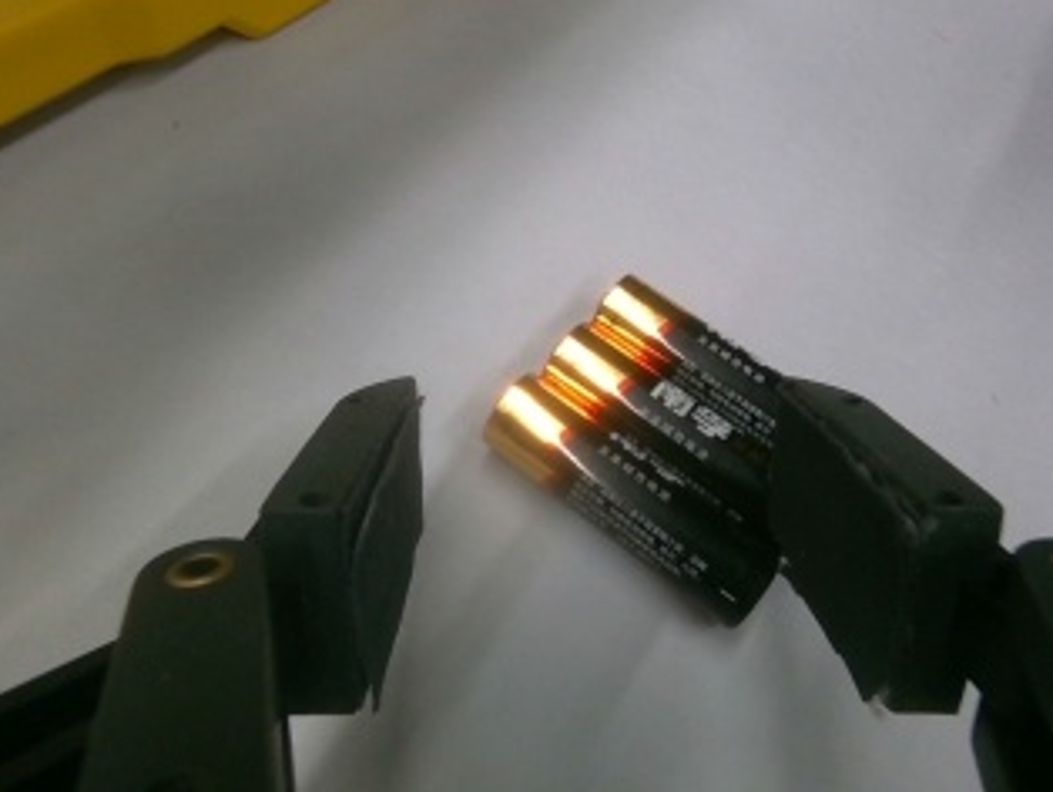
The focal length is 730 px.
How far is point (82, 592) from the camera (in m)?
0.108
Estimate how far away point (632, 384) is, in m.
0.121
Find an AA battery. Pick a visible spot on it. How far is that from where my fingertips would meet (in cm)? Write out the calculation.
Where the fingertips would meet: pixel (588, 438), depth ≈ 11.4 cm
AA battery: pixel (581, 458), depth ≈ 11.6 cm
Forward = object depth - fingertip depth = 11.6 - 11.4 = 0.2 cm
Right of the fingertips ≈ -0.1 cm
Down from the fingertips ≈ 0.3 cm
Distance = √(forward² + right² + down²) = √(0.2² + (-0.1)² + 0.3²) = 0.4 cm
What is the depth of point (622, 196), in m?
0.159
